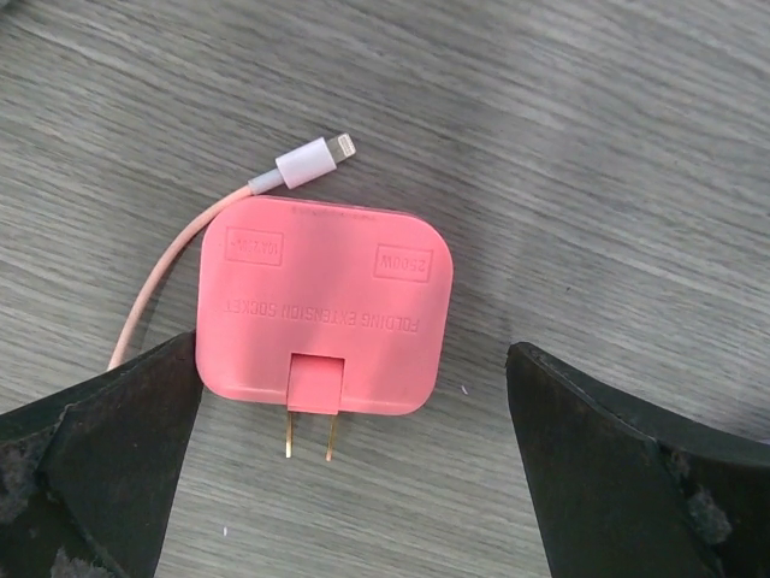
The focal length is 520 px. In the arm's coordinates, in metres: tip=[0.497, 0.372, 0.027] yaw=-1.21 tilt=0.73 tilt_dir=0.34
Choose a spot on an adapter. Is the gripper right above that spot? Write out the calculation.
Adapter: pixel (327, 279)
Spot straight below the gripper: (352, 349)
Gap right in the image ≈ -0.007 m
Gap up in the image ≈ 0.021 m
Image right, in the arm's axes = (cos(yaw), sin(yaw)) = (cos(-1.21), sin(-1.21)) = (0.353, -0.936)
Image up, in the arm's axes = (-sin(yaw), cos(yaw)) = (0.936, 0.353)
Move = gap right × image right + gap up × image up = -0.007 × (0.353, -0.936) + 0.021 × (0.936, 0.353) = (0.017, 0.014) m
Goal = tip + move = (0.497, 0.372) + (0.017, 0.014) = (0.514, 0.386) m
Length of the move = √(0.017² + 0.014²) = 0.022 m
Lined up (within 0.02 m)? 0.022 ≥ 0.02, so no
